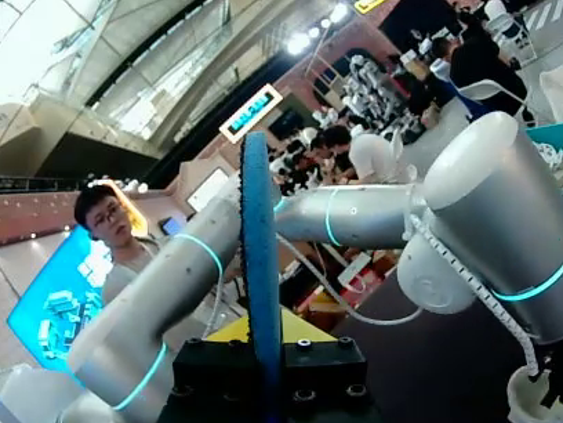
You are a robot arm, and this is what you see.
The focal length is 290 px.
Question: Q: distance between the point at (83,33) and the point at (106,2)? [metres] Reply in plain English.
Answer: A string stretched from the point at (83,33) to the point at (106,2) would measure 0.682 m.

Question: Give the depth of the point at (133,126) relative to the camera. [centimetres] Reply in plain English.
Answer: The point at (133,126) has a depth from the camera of 595.0 cm.

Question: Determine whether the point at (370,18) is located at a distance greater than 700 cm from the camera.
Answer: Nope

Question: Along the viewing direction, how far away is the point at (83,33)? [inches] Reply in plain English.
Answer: The depth of the point at (83,33) is 131.6 in.

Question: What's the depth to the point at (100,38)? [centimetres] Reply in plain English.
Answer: Measured from the camera, the point at (100,38) is 368.1 cm away.

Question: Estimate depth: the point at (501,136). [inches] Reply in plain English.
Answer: In this image, the depth of the point at (501,136) is roughly 5.4 in.

